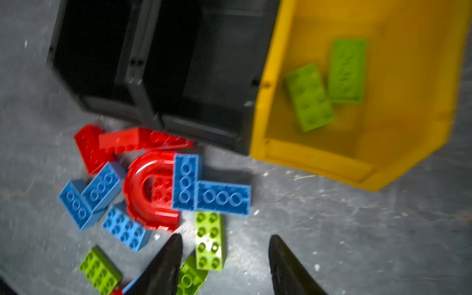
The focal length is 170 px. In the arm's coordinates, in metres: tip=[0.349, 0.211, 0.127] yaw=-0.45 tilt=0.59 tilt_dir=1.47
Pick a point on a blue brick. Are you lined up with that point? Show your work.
Blue brick: at (222, 198)
Spot straight below the gripper: (243, 201)
Offset right in the image: about -0.026 m
Offset up in the image: about 0.003 m
Image right, in the arm's axes = (cos(yaw), sin(yaw)) = (cos(-0.45), sin(-0.45)) = (0.900, -0.435)
Image up, in the arm's axes = (-sin(yaw), cos(yaw)) = (0.435, 0.900)
Move = offset right * image right + offset up * image up = -0.026 * (0.900, -0.435) + 0.003 * (0.435, 0.900) = (-0.022, 0.014) m
Target = tip + move = (0.349, 0.211) + (-0.022, 0.014) = (0.327, 0.225) m
Distance to move = sqrt((-0.022)^2 + 0.014^2) = 0.026 m
Lined up (within 0.02 m)? 0.026 >= 0.02, so no
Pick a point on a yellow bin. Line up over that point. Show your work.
Yellow bin: at (384, 133)
Spot straight below the gripper: (243, 201)
Offset right in the image: about 0.127 m
Offset up in the image: about 0.065 m
Image right, in the arm's axes = (cos(yaw), sin(yaw)) = (cos(-0.45), sin(-0.45)) = (0.900, -0.435)
Image up, in the arm's axes = (-sin(yaw), cos(yaw)) = (0.435, 0.900)
Move = offset right * image right + offset up * image up = 0.127 * (0.900, -0.435) + 0.065 * (0.435, 0.900) = (0.143, 0.003) m
Target = tip + move = (0.349, 0.211) + (0.143, 0.003) = (0.492, 0.214) m
Distance to move = sqrt(0.143^2 + 0.003^2) = 0.143 m
Lined up before the move (within 0.02 m)? 0.143 >= 0.02, so no
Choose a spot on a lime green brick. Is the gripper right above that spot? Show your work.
Lime green brick: at (99, 269)
Spot straight below the gripper: (243, 201)
Offset right in the image: about -0.213 m
Offset up in the image: about -0.103 m
Image right, in the arm's axes = (cos(yaw), sin(yaw)) = (cos(-0.45), sin(-0.45)) = (0.900, -0.435)
Image up, in the arm's axes = (-sin(yaw), cos(yaw)) = (0.435, 0.900)
Move = offset right * image right + offset up * image up = -0.213 * (0.900, -0.435) + (-0.103) * (0.435, 0.900) = (-0.237, 0.000) m
Target = tip + move = (0.349, 0.211) + (-0.237, 0.000) = (0.112, 0.211) m
Distance to move = sqrt((-0.237)^2 + 0.000^2) = 0.237 m
Lined up (within 0.02 m)? 0.237 >= 0.02, so no
